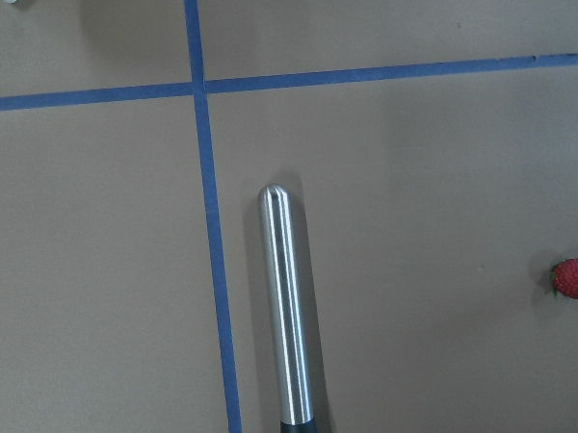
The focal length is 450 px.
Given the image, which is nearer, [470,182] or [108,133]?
[108,133]

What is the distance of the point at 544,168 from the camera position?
357 mm

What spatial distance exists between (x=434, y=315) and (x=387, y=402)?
0.254ft

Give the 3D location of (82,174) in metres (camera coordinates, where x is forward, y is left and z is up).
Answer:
(0.327, 0.151, 0.031)

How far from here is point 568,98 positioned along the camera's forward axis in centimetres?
35.9

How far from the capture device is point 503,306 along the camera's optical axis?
35.4cm

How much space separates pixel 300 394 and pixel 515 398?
0.578 feet

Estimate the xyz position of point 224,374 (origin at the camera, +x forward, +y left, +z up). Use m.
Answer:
(0.336, 0.048, -0.119)

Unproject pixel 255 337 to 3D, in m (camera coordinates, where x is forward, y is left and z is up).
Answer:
(0.338, 0.025, -0.092)

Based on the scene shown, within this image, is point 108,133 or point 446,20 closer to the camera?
point 108,133

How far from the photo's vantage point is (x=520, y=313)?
0.36 metres

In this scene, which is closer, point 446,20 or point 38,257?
point 38,257

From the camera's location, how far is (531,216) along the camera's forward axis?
35.6 centimetres

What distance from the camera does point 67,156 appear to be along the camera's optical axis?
32.6 cm

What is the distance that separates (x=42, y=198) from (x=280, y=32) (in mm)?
214

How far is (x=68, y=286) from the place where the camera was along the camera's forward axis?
0.33 m

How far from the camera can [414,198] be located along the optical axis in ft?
1.14

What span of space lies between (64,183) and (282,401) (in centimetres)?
22.6

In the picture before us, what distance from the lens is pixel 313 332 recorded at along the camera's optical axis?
0.34 m

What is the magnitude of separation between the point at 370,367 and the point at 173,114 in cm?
24.3

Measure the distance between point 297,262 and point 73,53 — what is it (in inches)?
8.81
